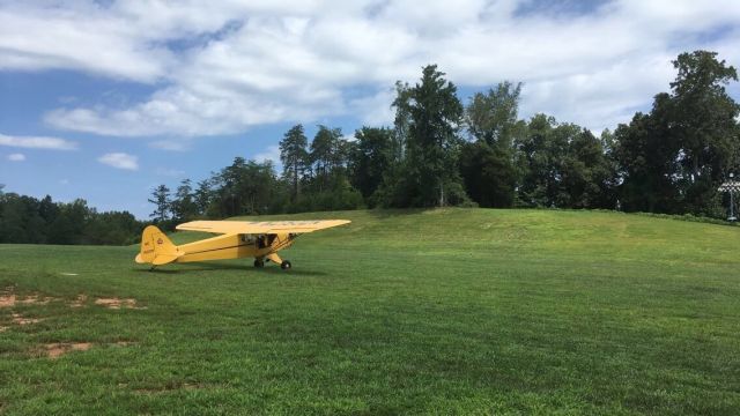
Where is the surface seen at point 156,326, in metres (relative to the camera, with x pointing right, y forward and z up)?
(-3.69, 10.25, -2.05)

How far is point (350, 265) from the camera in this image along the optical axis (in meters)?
25.9

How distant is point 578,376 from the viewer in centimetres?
780

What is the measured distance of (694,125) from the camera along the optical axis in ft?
235

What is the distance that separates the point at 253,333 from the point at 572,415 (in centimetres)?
550

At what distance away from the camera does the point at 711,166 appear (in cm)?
7781

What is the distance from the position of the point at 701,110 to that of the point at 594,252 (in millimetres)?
41410

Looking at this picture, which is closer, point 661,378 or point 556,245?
point 661,378

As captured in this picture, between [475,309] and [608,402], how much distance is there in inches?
272

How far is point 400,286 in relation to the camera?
58.9ft

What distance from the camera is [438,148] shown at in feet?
207

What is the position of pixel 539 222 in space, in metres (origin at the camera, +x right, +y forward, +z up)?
(15.43, 53.94, -1.32)

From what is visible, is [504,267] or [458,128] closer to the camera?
[504,267]

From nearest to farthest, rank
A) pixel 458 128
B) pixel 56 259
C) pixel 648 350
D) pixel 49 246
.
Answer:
pixel 648 350 → pixel 56 259 → pixel 49 246 → pixel 458 128

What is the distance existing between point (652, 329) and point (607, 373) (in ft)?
14.4

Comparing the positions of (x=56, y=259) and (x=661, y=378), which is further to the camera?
(x=56, y=259)

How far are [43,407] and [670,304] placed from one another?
1455 cm

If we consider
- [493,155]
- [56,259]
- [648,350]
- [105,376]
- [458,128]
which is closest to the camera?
[105,376]

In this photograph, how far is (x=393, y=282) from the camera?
18.9 m

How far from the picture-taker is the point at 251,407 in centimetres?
616

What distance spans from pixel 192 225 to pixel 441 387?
2678 centimetres

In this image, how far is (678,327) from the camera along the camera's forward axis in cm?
1199

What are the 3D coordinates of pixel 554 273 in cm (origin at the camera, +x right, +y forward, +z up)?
(750, 2408, -266)
